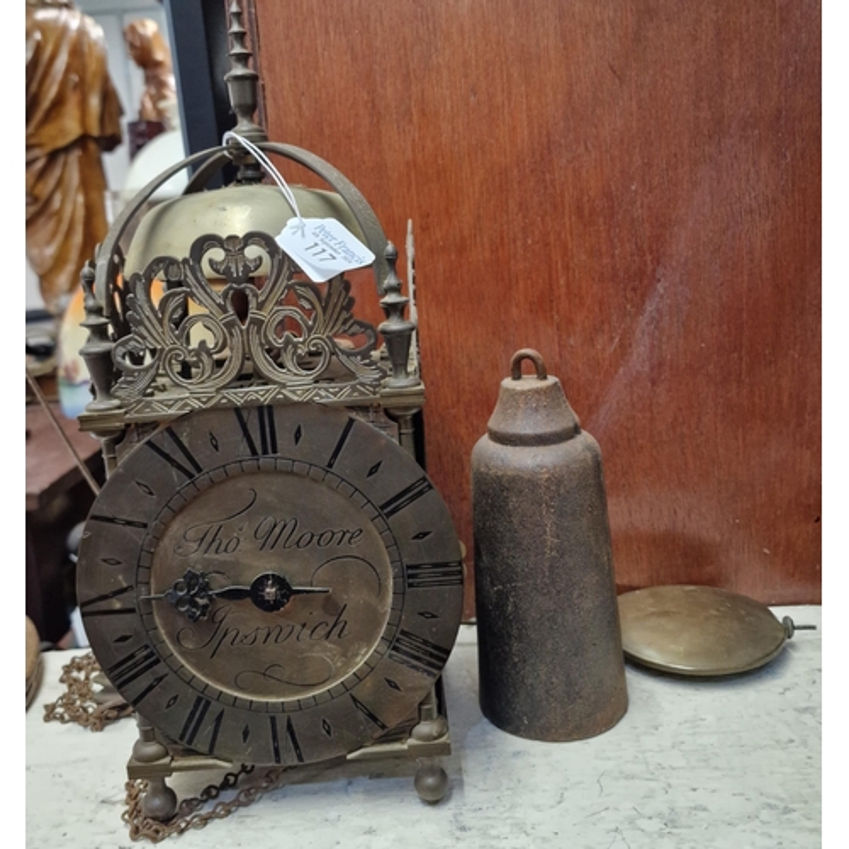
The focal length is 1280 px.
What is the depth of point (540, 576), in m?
0.57
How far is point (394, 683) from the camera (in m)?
0.54
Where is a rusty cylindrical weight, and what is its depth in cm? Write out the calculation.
Location: (544, 569)
Opposite edges: (527, 348), (557, 739)
Size in the image = √((557 − 527)² + (739 − 348)²) = 392 px
Real size ≈ 17.6 cm
Depth = focal length × real size / size in the image = 1280 × 17.6 / 392 = 57.5 cm
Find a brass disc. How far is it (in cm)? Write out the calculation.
Location: (698, 630)
Opposite edges: (620, 620), (785, 639)
Size in the image = √((785 − 620)² + (639 − 620)²) = 166 px
Real size ≈ 8.3 cm
Depth = focal length × real size / size in the image = 1280 × 8.3 / 166 = 64.0 cm
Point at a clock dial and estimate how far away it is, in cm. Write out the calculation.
Location: (272, 581)
Opposite edges: (82, 554), (459, 612)
Size in the image = √((459 − 82)² + (612 − 554)²) = 381 px
Real size ≈ 15.8 cm
Depth = focal length × real size / size in the image = 1280 × 15.8 / 381 = 53.1 cm
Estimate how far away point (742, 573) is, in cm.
69.9
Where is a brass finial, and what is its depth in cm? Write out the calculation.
Location: (396, 323)
Opposite edges: (389, 241), (401, 386)
Size in the image = √((401 − 389)² + (386 − 241)²) = 145 px
Real size ≈ 5.9 cm
Depth = focal length × real size / size in the image = 1280 × 5.9 / 145 = 52.1 cm
